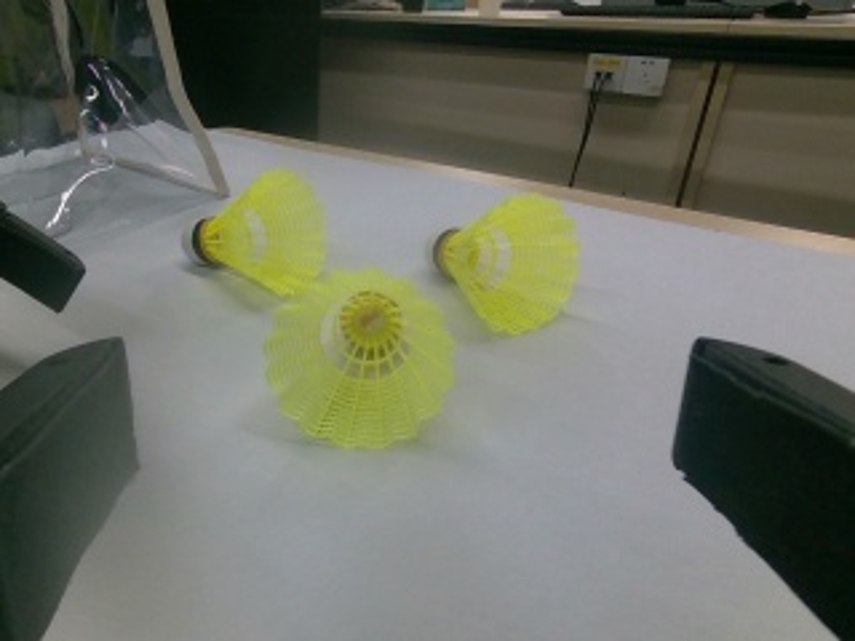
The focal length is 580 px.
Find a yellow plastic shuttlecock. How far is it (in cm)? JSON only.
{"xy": [359, 343], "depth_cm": 24.5}
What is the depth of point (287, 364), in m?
0.211
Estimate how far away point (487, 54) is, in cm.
149.5
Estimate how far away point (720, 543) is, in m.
0.170
